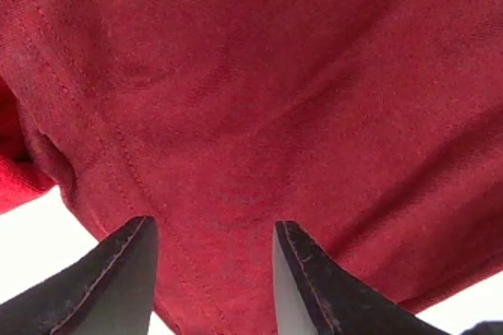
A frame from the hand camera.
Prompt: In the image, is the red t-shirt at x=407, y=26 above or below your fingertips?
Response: The red t-shirt at x=407, y=26 appears above the fingertips in the image.

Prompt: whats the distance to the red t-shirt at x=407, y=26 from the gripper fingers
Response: I estimate 8.4 cm.

